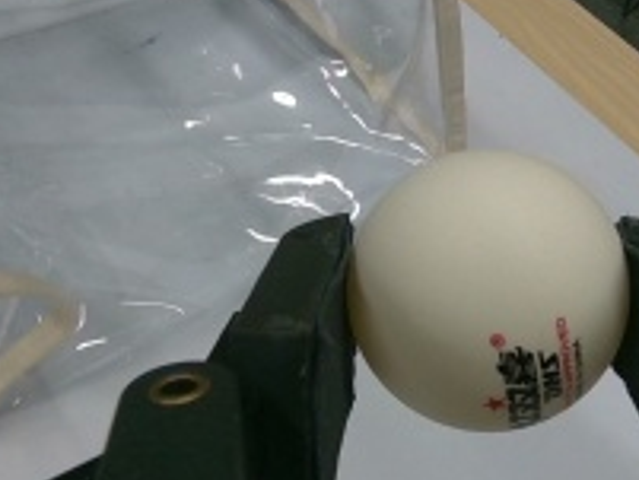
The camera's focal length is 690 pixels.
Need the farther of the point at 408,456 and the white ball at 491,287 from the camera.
The point at 408,456

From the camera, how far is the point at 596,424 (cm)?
27.5 cm

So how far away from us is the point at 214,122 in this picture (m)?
0.363 m

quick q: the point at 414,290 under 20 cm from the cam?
Yes

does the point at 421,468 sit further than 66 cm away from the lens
No

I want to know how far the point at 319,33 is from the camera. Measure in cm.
40.3 cm

